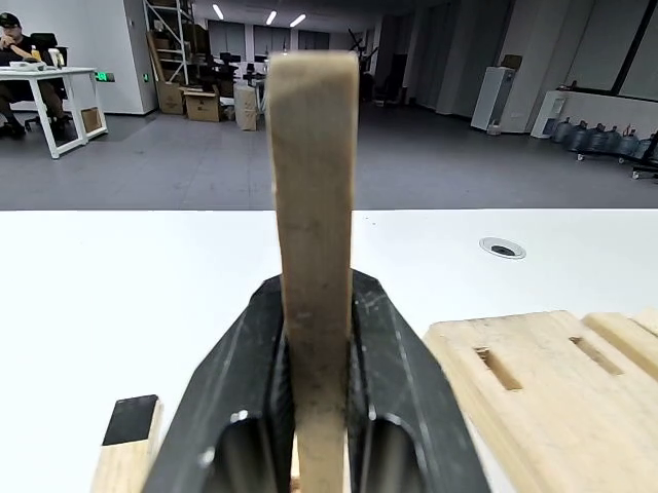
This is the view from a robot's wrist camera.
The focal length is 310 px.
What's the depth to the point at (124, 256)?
345 millimeters

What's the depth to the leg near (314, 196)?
55 millimeters

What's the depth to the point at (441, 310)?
314 millimeters

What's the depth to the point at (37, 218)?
394 millimeters

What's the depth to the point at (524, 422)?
187 millimeters

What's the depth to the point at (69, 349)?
236 millimeters

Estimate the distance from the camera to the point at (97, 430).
189 millimeters

